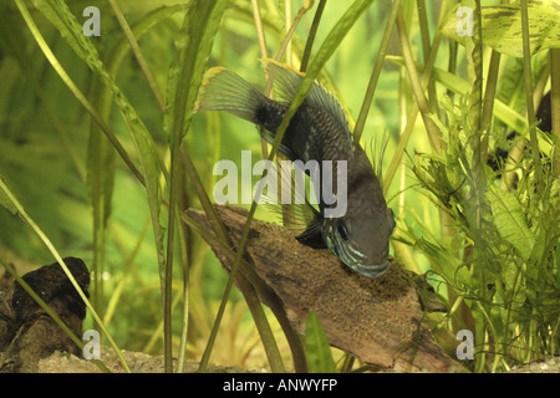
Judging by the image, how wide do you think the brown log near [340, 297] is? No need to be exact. 6 cm
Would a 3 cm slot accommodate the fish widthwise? nope
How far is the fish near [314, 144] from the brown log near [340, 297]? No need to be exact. 8 cm
